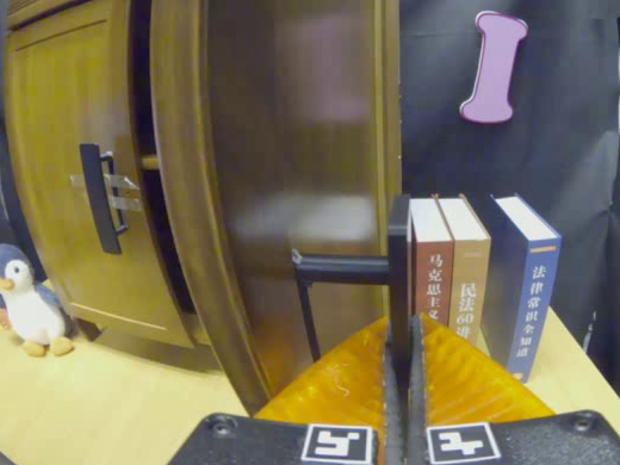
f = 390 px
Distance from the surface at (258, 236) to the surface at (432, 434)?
It's about 8.4 cm.
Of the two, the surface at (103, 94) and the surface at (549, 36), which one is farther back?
It's the surface at (549, 36).
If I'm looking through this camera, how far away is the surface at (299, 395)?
Depth: 10.1 cm.
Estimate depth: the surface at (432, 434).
The camera is 6.9 cm from the surface at (432, 434).
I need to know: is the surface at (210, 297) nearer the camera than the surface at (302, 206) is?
Yes.
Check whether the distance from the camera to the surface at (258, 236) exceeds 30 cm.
No.
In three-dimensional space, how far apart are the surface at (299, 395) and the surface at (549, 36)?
Just about 98.1 cm.
